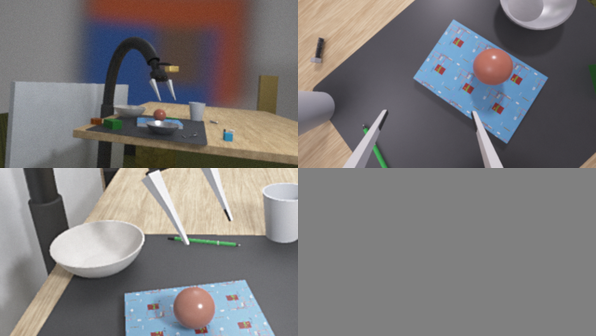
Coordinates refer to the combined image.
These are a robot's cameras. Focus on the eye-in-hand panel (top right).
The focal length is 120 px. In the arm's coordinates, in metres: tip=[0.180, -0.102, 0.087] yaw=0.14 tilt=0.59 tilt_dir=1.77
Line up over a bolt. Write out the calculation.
Bolt: at (318, 52)
Where the gripper would land: (435, 98)
Gap right in the image ≈ -0.236 m
Gap up in the image ≈ 0.089 m
Image right, in the arm's axes = (cos(yaw), sin(yaw)) = (cos(0.14), sin(0.14)) = (0.990, 0.140)
Image up, in the arm's axes = (-sin(yaw), cos(yaw)) = (-0.140, 0.990)
Move = gap right × image right + gap up × image up = -0.236 × (0.990, 0.140) + 0.089 × (-0.140, 0.990) = (-0.246, 0.055) m
Target = tip + move = (0.180, -0.102) + (-0.246, 0.055) = (-0.066, -0.047) m
Length of the move = √((-0.246)² + 0.055²) = 0.252 m
Lined up before the move (within 0.02 m)? 0.252 ≥ 0.02, so no
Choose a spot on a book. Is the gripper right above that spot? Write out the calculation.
Book: at (473, 94)
Where the gripper would land: (435, 98)
Gap right in the image ≈ 0.067 m
Gap up in the image ≈ 0.010 m
Image right, in the arm's axes = (cos(yaw), sin(yaw)) = (cos(0.14), sin(0.14)) = (0.990, 0.140)
Image up, in the arm's axes = (-sin(yaw), cos(yaw)) = (-0.140, 0.990)
Move = gap right × image right + gap up × image up = 0.067 × (0.990, 0.140) + 0.010 × (-0.140, 0.990) = (0.065, 0.019) m
Target = tip + move = (0.180, -0.102) + (0.065, 0.019) = (0.245, -0.083) m
Length of the move = √(0.065² + 0.019²) = 0.068 m
Lined up (within 0.02 m)? 0.068 ≥ 0.02, so no
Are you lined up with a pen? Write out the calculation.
Pen: at (382, 162)
Where the gripper would land: (435, 98)
Gap right in the image ≈ -0.095 m
Gap up in the image ≈ -0.115 m
Image right, in the arm's axes = (cos(yaw), sin(yaw)) = (cos(0.14), sin(0.14)) = (0.990, 0.140)
Image up, in the arm's axes = (-sin(yaw), cos(yaw)) = (-0.140, 0.990)
Move = gap right × image right + gap up × image up = -0.095 × (0.990, 0.140) + (-0.115) × (-0.140, 0.990) = (-0.078, -0.127) m
Target = tip + move = (0.180, -0.102) + (-0.078, -0.127) = (0.102, -0.229) m
Length of the move = √((-0.078)² + (-0.127)²) = 0.149 m
Lined up (within 0.02 m)? 0.149 ≥ 0.02, so no
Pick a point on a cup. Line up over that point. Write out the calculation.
Cup: at (302, 112)
Where the gripper would land: (435, 98)
Gap right in the image ≈ -0.192 m
Gap up in the image ≈ -0.014 m
Image right, in the arm's axes = (cos(yaw), sin(yaw)) = (cos(0.14), sin(0.14)) = (0.990, 0.140)
Image up, in the arm's axes = (-sin(yaw), cos(yaw)) = (-0.140, 0.990)
Move = gap right × image right + gap up × image up = -0.192 × (0.990, 0.140) + (-0.014) × (-0.140, 0.990) = (-0.188, -0.041) m
Target = tip + move = (0.180, -0.102) + (-0.188, -0.041) = (-0.008, -0.143) m
Length of the move = √((-0.188)² + (-0.041)²) = 0.192 m
Lined up before the move (within 0.02 m)? 0.192 ≥ 0.02, so no
